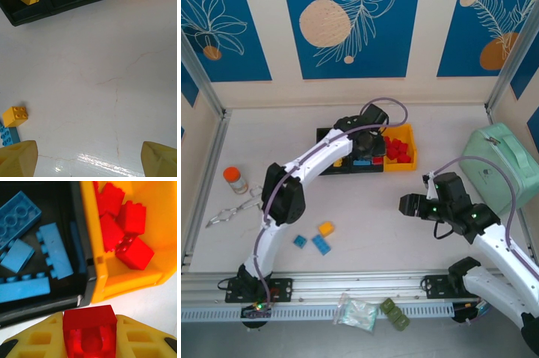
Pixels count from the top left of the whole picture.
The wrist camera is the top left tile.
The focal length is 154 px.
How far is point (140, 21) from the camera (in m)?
0.229
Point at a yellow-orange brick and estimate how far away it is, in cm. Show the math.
Location: (15, 115)
Edges: (3, 118), (27, 114)
Size in the image = sqrt((27 - 3)^2 + (118 - 114)^2) = 24 px
Real size: about 5.2 cm
Distance = focal length * real size / size in the image = 154 * 5.2 / 24 = 33.4 cm
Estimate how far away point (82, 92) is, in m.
0.270
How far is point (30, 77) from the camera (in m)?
0.347
